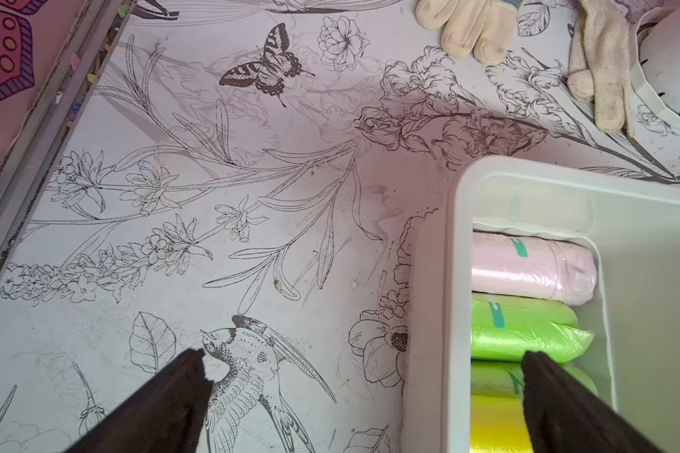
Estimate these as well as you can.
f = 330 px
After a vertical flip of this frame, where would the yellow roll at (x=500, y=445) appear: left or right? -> right
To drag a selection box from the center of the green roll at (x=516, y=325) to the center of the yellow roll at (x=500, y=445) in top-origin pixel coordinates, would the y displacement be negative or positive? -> positive
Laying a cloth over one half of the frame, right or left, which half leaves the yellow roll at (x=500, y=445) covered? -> right
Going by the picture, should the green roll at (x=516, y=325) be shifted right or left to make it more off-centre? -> right
